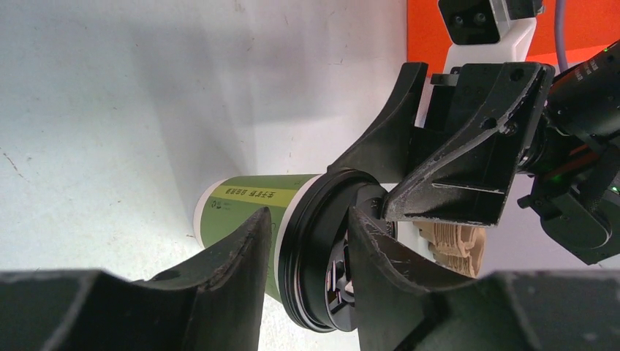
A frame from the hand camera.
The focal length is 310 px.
Estimate the distance between the camera and the lid seen at (326, 248). (Unit: centimeters)
Approximately 13.9 centimeters
Looking at this photo, what's the depth of the cup wall seen at (237, 205) (centimeters)?
Approximately 18.8 centimeters
closest to cam between pixel (128, 72) and pixel (529, 55)?
Pixel (128, 72)
depth from camera for pixel (11, 209)
(Unit: centimeters)
Approximately 14.7 centimeters
Of the two, pixel (510, 107) and pixel (404, 270), which one is farther back?
Pixel (510, 107)
